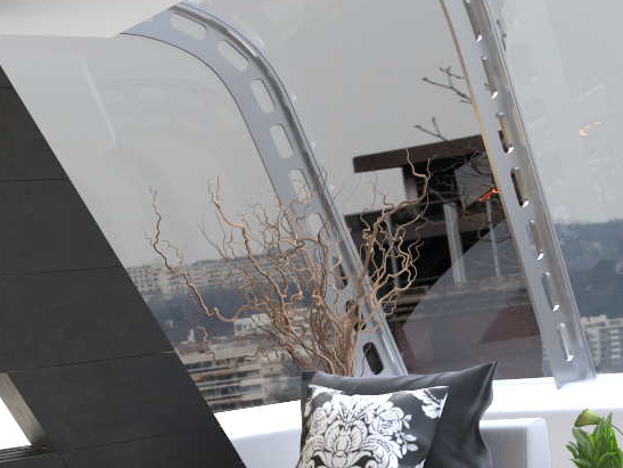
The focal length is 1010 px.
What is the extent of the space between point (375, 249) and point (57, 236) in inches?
85.1

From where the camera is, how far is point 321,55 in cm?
608

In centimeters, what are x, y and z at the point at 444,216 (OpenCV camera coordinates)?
(78, -10, 586)

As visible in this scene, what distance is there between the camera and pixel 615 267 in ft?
17.1

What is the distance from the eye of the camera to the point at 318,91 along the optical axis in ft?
20.4

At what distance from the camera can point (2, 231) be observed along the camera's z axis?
4.74 m

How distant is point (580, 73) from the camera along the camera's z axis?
5.02 m

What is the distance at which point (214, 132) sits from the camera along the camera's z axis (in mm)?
6236

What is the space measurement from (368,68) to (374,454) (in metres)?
2.71

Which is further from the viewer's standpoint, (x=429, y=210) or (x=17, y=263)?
(x=429, y=210)

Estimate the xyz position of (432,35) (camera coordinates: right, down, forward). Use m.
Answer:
(0.66, -1.07, 5.54)

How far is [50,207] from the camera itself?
15.9 feet

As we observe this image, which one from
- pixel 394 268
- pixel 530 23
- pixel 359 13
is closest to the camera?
pixel 530 23

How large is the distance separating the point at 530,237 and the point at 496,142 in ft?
2.04

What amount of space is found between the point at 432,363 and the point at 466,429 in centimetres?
225

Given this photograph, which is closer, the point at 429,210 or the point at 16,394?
the point at 16,394

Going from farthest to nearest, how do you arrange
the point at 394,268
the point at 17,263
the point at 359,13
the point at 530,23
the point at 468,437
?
the point at 394,268, the point at 359,13, the point at 530,23, the point at 17,263, the point at 468,437

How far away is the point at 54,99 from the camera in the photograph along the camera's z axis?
5.86 m

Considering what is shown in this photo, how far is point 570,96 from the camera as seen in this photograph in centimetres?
509

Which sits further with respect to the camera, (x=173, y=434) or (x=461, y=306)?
(x=461, y=306)

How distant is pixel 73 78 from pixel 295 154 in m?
1.40

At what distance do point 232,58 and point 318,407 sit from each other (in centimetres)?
285

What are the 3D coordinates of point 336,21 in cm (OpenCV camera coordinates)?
(15, -121, 587)
